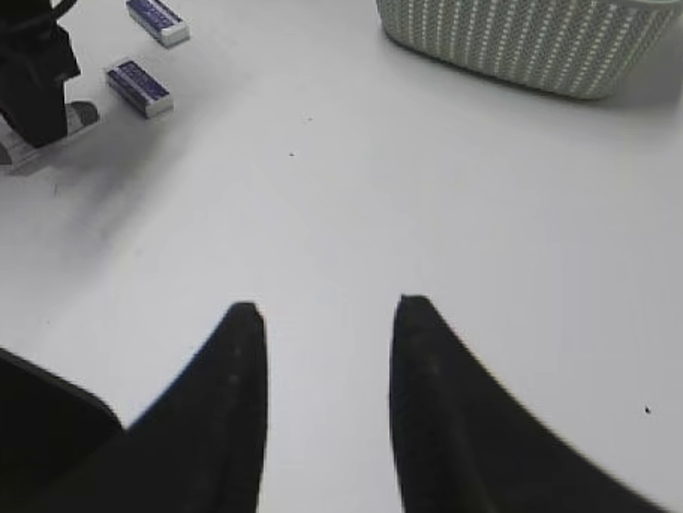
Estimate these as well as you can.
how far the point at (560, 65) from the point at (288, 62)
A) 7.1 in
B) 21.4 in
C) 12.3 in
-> A) 7.1 in
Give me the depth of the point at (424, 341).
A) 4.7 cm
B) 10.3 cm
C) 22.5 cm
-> B) 10.3 cm
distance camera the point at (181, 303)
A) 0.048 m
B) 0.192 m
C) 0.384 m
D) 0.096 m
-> C) 0.384 m
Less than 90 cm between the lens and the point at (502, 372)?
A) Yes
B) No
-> A) Yes
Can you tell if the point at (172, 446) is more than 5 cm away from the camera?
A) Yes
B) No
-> A) Yes
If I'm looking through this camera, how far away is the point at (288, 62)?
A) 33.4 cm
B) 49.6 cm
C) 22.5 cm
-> B) 49.6 cm
